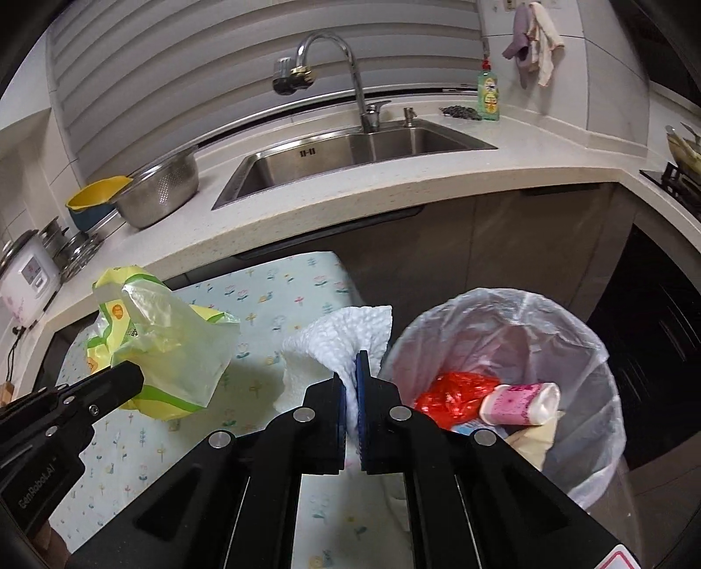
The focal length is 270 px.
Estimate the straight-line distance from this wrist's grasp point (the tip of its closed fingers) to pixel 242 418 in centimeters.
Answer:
15.6

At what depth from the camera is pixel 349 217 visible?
14.74 inches

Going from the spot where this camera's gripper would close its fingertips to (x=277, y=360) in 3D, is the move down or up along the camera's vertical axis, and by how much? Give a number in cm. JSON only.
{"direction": "down", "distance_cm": 3.0}

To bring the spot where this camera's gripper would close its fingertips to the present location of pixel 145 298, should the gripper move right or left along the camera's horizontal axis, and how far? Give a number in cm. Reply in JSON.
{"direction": "left", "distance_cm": 10.3}

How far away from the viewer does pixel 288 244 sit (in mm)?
384

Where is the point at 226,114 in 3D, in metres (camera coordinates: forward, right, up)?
(0.685, -0.417, 0.595)

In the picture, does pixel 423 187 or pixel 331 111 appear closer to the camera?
pixel 423 187

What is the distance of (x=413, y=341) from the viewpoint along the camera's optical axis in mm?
251

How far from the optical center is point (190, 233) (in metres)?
0.381

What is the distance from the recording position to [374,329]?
13.6cm

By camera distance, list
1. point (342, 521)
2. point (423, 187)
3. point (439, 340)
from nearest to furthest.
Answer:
point (342, 521) < point (439, 340) < point (423, 187)

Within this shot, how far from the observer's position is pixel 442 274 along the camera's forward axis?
1.659 ft

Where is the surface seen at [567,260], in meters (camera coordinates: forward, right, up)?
(0.573, 0.592, 0.093)

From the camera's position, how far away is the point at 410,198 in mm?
371

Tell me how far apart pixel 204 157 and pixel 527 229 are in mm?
954

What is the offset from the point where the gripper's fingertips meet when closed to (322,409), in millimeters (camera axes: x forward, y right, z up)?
(-45, -11, -1)

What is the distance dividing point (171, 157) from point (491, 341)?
0.832m

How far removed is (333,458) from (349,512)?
0.452 ft

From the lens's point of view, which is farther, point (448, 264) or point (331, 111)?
point (331, 111)

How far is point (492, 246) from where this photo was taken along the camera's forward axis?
484mm

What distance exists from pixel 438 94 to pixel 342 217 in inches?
31.86

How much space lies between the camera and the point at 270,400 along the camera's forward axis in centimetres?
22.8

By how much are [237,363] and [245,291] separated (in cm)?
11.8

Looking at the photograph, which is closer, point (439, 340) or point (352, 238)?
point (439, 340)

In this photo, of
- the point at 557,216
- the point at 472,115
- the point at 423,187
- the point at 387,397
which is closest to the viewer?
the point at 387,397

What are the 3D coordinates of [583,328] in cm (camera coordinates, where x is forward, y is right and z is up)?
(20.2, 23.7, -3.5)

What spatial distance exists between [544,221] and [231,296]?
24.21 inches
